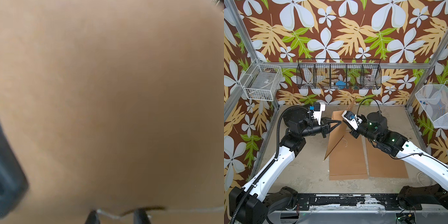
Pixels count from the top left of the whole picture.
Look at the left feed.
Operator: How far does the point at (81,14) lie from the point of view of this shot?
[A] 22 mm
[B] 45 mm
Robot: [B] 45 mm
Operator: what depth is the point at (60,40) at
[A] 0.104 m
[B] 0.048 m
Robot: [B] 0.048 m
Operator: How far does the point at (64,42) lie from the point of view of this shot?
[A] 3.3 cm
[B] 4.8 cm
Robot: [B] 4.8 cm
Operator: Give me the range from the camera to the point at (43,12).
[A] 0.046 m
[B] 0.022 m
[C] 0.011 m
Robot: [A] 0.046 m
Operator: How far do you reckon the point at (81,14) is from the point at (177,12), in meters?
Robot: 0.019 m.
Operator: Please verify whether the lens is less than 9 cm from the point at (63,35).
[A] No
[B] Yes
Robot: [B] Yes
